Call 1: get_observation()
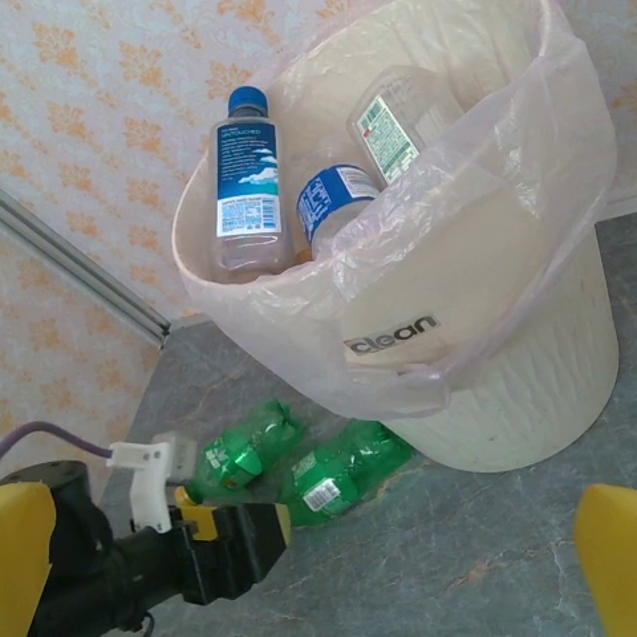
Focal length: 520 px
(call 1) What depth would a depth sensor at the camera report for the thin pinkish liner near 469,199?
about 200 mm
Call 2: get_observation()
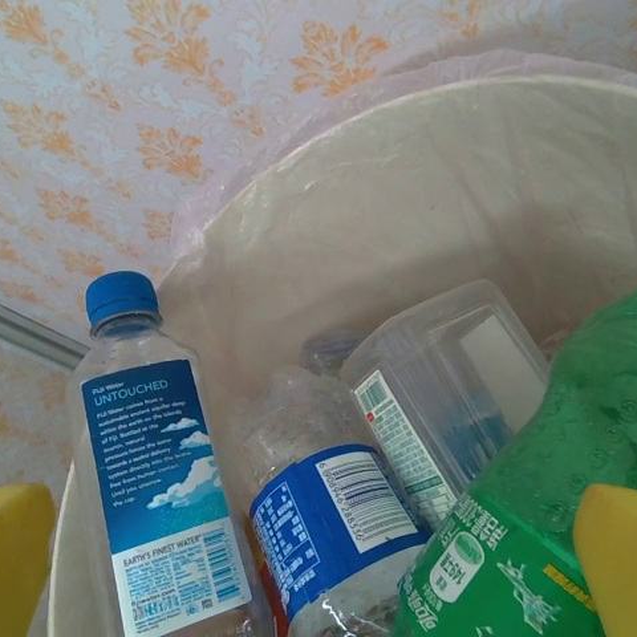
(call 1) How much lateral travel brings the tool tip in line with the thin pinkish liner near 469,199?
right by 59 mm
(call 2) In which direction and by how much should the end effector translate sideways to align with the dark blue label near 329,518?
right by 4 mm
